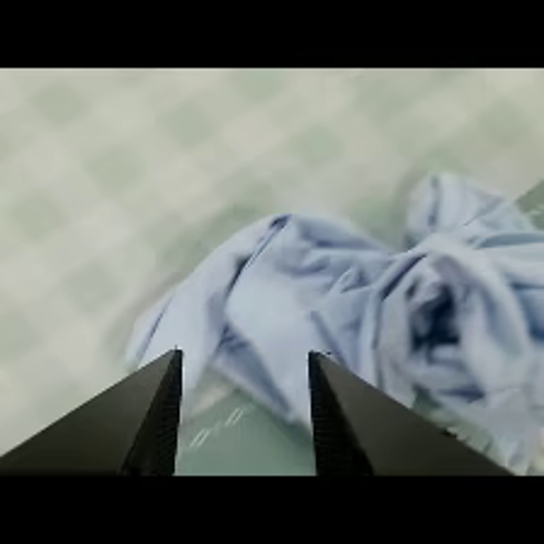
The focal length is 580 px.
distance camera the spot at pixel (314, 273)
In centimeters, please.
~49.0 centimetres

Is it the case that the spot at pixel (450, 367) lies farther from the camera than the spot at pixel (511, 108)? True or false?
false

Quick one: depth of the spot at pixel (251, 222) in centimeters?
~49.4 centimetres

